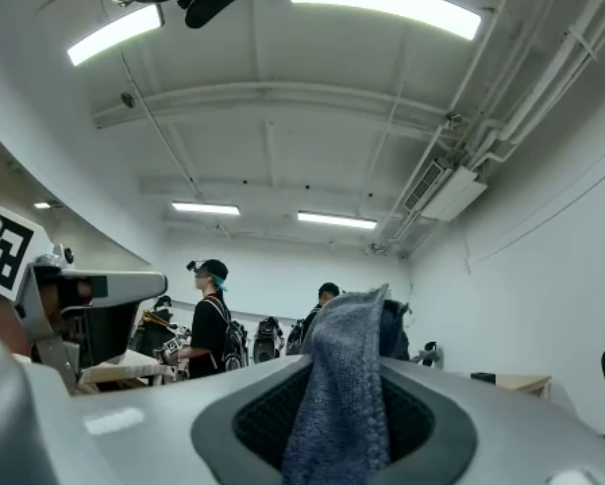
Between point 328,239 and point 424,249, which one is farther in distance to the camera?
point 328,239

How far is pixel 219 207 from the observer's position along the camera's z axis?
3.13 metres

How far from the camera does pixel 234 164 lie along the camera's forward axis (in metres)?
3.18

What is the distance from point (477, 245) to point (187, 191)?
16.408 ft

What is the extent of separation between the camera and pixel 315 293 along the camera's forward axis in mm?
4185

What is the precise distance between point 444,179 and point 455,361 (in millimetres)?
2628

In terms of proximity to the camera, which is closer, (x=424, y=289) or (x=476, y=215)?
(x=476, y=215)

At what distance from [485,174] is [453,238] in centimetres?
120.8

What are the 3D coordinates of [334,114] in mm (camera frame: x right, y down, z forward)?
(325, -1469, 2105)

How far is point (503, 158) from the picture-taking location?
4.599 feet

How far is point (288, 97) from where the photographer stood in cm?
216.5

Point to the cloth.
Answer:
[340, 420]

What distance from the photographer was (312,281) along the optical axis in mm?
4290

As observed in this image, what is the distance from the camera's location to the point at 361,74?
5.896 feet

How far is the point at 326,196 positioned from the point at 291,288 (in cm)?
203.1

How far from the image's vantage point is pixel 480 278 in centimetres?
206.6

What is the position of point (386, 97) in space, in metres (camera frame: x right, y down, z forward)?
(0.860, -1.587, 1.837)

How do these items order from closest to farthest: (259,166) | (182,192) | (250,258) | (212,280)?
(212,280) < (259,166) < (182,192) < (250,258)
